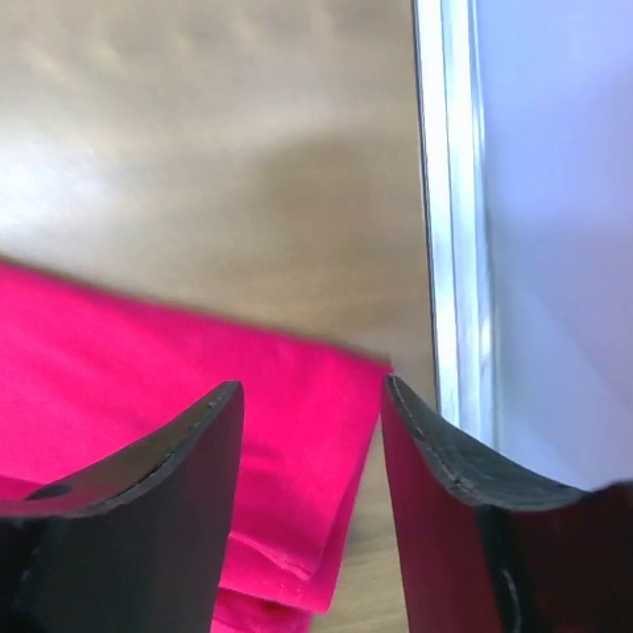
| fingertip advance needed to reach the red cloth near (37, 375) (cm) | 3.6 |
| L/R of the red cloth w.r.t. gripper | left |
